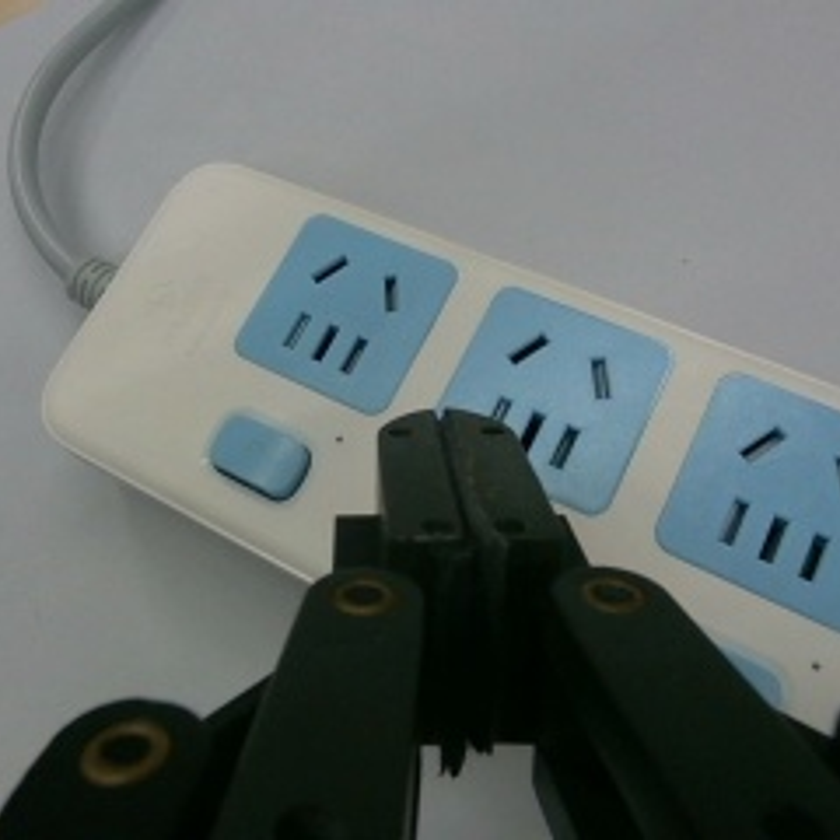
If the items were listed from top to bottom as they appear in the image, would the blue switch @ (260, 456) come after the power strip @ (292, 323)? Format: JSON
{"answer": "yes"}
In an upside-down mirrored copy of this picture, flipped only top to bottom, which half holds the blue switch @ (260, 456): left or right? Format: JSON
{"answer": "left"}
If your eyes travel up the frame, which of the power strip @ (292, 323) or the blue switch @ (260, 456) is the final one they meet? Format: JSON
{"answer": "the power strip"}
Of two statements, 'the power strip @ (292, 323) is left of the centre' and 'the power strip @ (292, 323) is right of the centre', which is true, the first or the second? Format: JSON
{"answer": "the first"}
